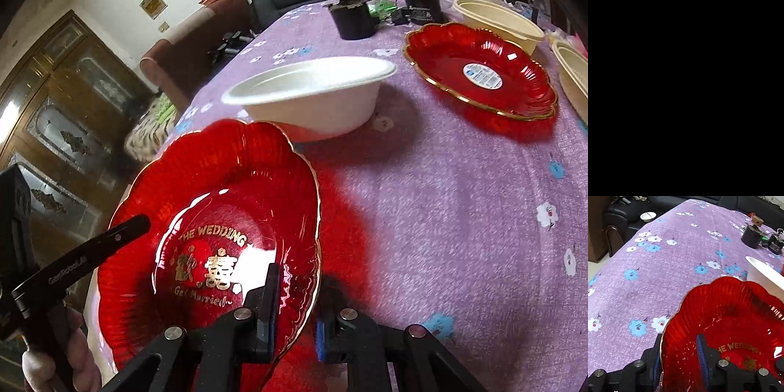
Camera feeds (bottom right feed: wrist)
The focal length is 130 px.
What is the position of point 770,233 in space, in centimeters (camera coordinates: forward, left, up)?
(49.5, -40.1, 29.1)

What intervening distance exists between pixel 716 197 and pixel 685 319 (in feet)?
4.793

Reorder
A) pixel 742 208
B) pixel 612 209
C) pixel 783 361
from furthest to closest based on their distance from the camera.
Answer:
pixel 742 208 > pixel 612 209 > pixel 783 361

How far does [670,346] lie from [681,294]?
0.095 meters

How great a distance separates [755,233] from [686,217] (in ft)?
0.686

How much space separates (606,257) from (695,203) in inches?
46.38

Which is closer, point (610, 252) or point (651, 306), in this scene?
point (651, 306)

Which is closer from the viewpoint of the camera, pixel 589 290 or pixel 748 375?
pixel 748 375

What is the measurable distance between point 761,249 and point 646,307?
39.4 cm

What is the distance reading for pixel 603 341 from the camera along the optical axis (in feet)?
0.413

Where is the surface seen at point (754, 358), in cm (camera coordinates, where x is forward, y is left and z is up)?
(15.2, -9.6, -8.7)

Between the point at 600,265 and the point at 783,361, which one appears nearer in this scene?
the point at 783,361

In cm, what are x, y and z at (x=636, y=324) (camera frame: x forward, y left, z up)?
(15.1, 6.0, -3.7)

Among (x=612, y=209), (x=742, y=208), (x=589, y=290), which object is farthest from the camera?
(x=742, y=208)

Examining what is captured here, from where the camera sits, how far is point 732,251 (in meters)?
0.304

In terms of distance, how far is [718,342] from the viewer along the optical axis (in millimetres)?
154

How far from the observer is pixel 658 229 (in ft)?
0.919

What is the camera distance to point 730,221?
44.6cm

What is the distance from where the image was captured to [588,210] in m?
0.711

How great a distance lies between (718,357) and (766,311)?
134 mm

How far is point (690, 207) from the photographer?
0.442 metres

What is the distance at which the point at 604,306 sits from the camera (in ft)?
0.496

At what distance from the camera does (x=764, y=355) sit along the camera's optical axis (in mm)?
157
